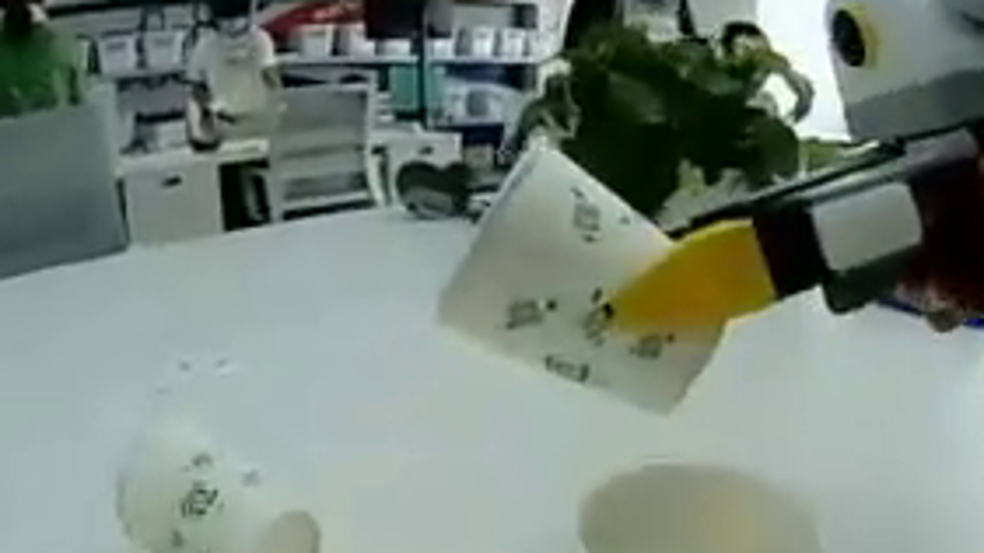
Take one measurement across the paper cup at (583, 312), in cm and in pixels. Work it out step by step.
Real size ≈ 5.7 cm
Endpoints: (551, 371), (636, 215)
Size in the image = √((636 − 551)² + (371 − 215)²) = 178 px
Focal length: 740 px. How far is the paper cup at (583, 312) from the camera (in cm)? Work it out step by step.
Depth = focal length × real size / size in the image = 740 × 5.7 / 178 = 23.7 cm
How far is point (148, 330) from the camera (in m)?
0.669
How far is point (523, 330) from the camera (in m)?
0.233
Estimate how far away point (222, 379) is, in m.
0.555
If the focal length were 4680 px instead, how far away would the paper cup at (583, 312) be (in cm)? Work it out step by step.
Depth = focal length × real size / size in the image = 4680 × 5.7 / 178 = 149.9 cm
